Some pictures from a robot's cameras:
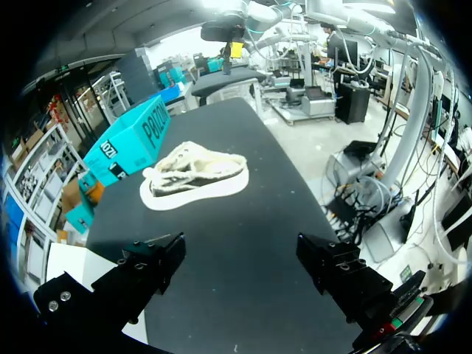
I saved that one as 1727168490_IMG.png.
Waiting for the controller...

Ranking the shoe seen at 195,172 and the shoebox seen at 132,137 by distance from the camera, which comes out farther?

The shoebox.

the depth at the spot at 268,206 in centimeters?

28.9 cm.

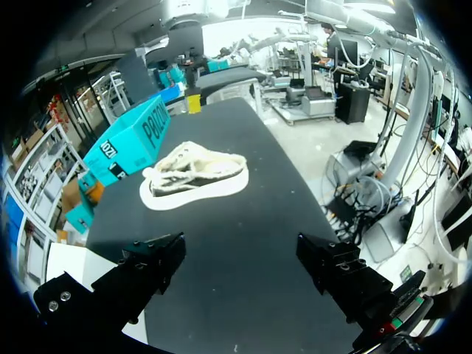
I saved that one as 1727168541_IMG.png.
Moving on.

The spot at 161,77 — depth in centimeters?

140.5 cm.

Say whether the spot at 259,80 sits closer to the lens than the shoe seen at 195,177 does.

No.

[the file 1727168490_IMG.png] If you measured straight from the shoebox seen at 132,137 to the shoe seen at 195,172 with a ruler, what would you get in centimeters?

30.0 cm.

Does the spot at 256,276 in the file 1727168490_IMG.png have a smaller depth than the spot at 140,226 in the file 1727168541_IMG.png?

Yes.

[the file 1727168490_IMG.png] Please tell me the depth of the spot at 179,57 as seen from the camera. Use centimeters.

327.2 cm.

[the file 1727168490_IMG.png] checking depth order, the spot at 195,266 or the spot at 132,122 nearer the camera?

The spot at 195,266.

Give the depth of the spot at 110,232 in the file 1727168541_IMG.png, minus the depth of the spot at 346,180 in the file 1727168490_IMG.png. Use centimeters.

-54.0 cm.

